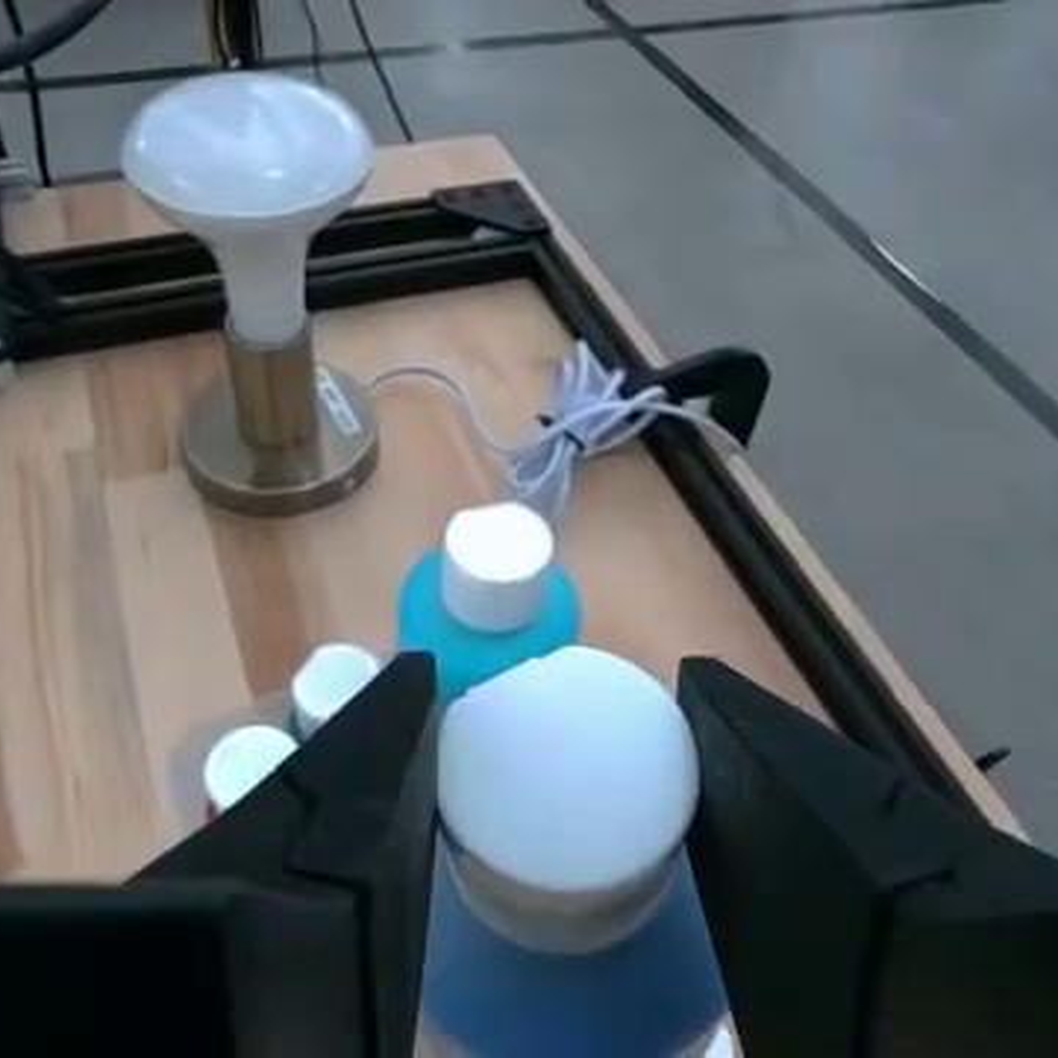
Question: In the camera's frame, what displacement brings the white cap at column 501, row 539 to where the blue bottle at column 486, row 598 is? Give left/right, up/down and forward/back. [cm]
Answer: 0.4 left, 1.5 down and 0.4 back

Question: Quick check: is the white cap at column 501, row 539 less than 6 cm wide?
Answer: yes

